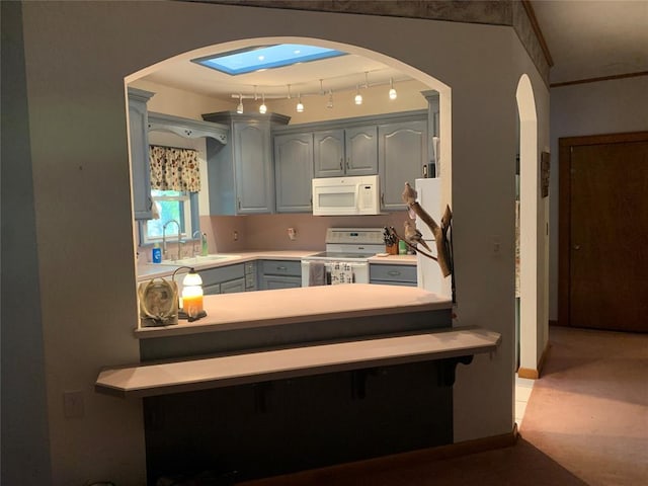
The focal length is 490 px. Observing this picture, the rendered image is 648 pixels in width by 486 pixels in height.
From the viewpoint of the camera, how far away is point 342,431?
2553 millimetres

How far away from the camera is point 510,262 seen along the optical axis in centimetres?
274

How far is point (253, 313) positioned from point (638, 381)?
126 inches

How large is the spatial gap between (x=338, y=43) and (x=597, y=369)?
3416 mm

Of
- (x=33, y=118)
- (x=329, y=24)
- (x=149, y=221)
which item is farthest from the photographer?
(x=149, y=221)

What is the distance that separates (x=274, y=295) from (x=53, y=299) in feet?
3.72

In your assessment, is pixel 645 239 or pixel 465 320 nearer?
pixel 465 320

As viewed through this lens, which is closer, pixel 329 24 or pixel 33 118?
pixel 33 118

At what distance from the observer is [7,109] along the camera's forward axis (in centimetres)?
201

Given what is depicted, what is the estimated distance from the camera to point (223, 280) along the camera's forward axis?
473 centimetres

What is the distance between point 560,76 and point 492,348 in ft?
11.8

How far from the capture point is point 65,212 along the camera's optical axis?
2.08m

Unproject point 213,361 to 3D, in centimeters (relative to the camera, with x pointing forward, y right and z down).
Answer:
(216, -49, 52)

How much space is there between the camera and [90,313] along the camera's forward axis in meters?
2.14

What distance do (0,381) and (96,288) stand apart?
1.82ft

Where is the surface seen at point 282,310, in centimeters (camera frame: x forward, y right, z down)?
(244, -20, 33)

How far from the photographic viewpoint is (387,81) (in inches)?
197

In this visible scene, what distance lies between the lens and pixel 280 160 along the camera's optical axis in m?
5.41

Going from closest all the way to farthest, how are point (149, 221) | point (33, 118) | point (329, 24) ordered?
point (33, 118), point (329, 24), point (149, 221)

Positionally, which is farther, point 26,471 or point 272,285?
point 272,285

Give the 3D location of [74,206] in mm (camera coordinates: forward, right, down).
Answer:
(2094, -1060, -157)

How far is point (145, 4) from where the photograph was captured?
2.12 metres

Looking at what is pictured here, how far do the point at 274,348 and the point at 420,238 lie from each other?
0.98m
